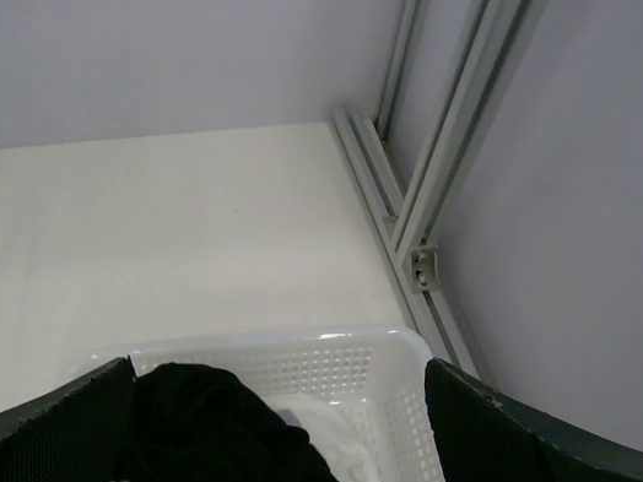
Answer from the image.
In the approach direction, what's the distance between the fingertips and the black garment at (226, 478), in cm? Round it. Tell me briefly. Around 4 cm to go.
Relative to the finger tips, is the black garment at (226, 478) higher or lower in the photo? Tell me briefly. The black garment at (226, 478) is lower in the photo.
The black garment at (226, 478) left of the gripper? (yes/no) Yes.
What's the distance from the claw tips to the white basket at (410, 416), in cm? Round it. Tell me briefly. 35 cm.
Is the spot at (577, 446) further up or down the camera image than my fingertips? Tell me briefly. In the camera image, the spot at (577, 446) appears further down.
